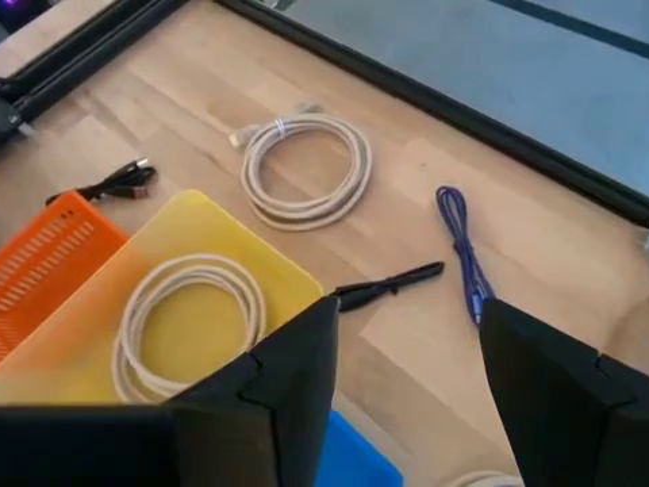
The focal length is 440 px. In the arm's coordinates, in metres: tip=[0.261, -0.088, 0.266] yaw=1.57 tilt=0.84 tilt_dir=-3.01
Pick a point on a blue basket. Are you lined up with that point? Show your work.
Blue basket: at (354, 466)
Going straight down, the gripper lands at: (436, 418)
Error right in the image ~ -0.066 m
Error up in the image ~ -0.035 m
Image right, in the arm's axes = (cos(yaw), sin(yaw)) = (cos(1.57), sin(1.57)) = (0.001, 1.000)
Image up, in the arm's axes = (-sin(yaw), cos(yaw)) = (-1.000, 0.001)
Move = error right * image right + error up * image up = -0.066 * (0.001, 1.000) + (-0.035) * (-1.000, 0.001) = (0.035, -0.066) m
Target = tip + move = (0.261, -0.088) + (0.035, -0.066) = (0.296, -0.154) m
Length of the move = sqrt(0.035**2 + (-0.066)**2) = 0.075 m
Lined up (within 0.02 m)? 0.075 >= 0.02, so no
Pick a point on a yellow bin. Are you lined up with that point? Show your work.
Yellow bin: at (54, 371)
Going straight down, the gripper lands at: (436, 418)
Error right in the image ~ -0.343 m
Error up in the image ~ 0.041 m
Image right, in the arm's axes = (cos(yaw), sin(yaw)) = (cos(1.57), sin(1.57)) = (0.001, 1.000)
Image up, in the arm's axes = (-sin(yaw), cos(yaw)) = (-1.000, 0.001)
Move = error right * image right + error up * image up = -0.343 * (0.001, 1.000) + 0.041 * (-1.000, 0.001) = (-0.041, -0.343) m
Target = tip + move = (0.261, -0.088) + (-0.041, -0.343) = (0.220, -0.431) m
Length of the move = sqrt((-0.041)**2 + (-0.343)**2) = 0.345 m
Lined up (within 0.02 m)? 0.345 >= 0.02, so no
